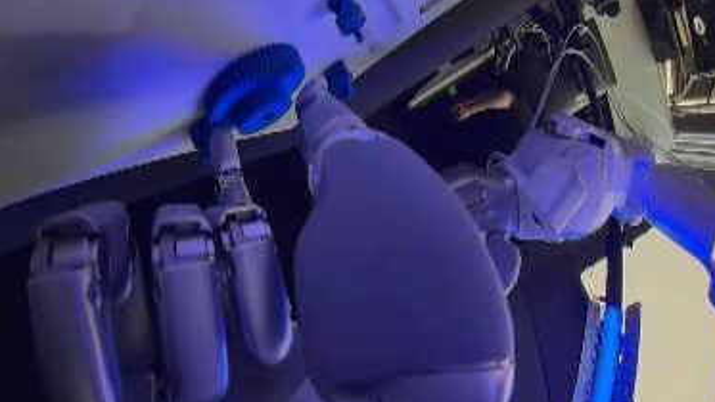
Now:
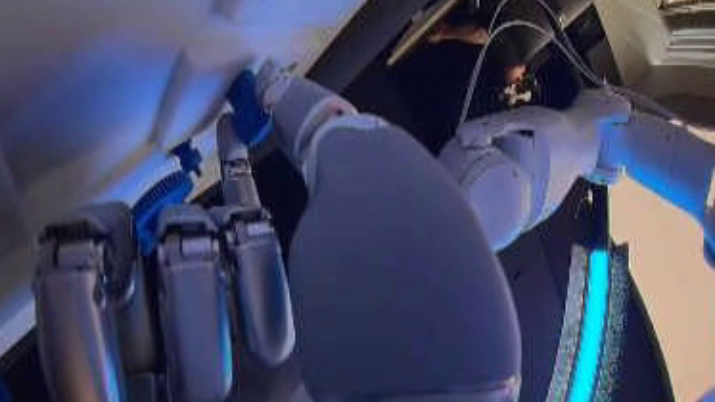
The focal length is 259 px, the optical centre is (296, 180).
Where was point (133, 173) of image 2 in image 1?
out of view
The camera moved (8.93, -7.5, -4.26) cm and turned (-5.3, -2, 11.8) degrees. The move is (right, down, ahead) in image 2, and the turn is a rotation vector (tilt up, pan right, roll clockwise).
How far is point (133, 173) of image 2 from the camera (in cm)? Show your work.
In image 1: out of view, so can't triangulate
Estimated depth: about 12.9 cm
